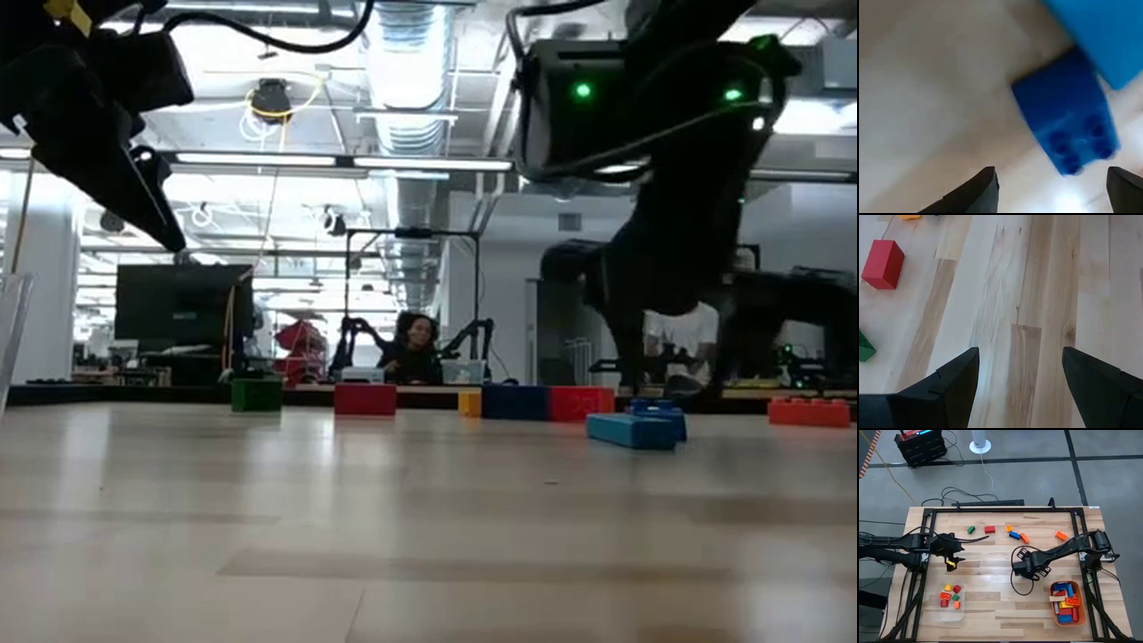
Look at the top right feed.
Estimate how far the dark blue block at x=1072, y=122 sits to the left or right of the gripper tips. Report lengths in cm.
Right by 0.5 centimeters.

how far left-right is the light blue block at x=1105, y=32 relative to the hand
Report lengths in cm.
Right by 1.3 centimeters.

